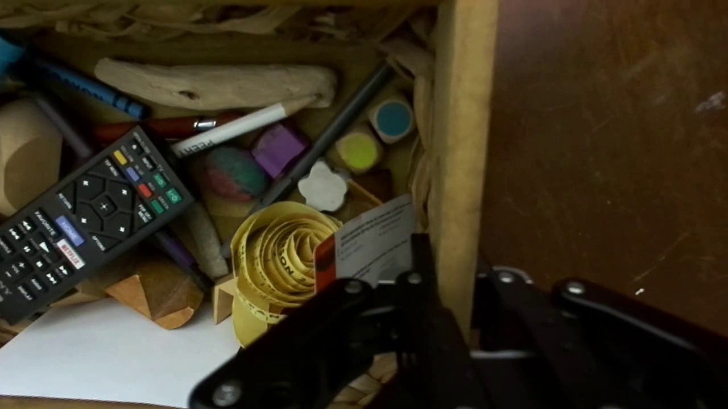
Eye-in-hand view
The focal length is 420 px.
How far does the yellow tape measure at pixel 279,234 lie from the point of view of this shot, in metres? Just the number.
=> 0.209
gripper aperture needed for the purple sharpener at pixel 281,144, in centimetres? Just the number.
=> 2.5
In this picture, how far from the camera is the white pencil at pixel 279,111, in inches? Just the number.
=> 8.4
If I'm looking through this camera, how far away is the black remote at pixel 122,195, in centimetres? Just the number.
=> 20.3
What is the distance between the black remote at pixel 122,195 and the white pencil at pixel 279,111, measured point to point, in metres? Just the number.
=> 0.086
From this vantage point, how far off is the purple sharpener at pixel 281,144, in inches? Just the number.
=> 8.5
